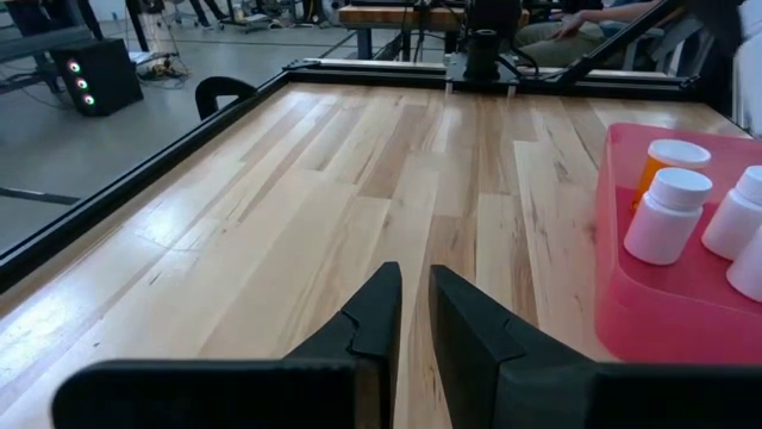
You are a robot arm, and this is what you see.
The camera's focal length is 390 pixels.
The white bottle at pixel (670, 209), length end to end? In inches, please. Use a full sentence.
Taking its longest dimension, the white bottle at pixel (670, 209) measures about 3.0 in.
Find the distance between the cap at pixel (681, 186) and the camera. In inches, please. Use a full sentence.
The camera sees the cap at pixel (681, 186) at a depth of 10.9 in.
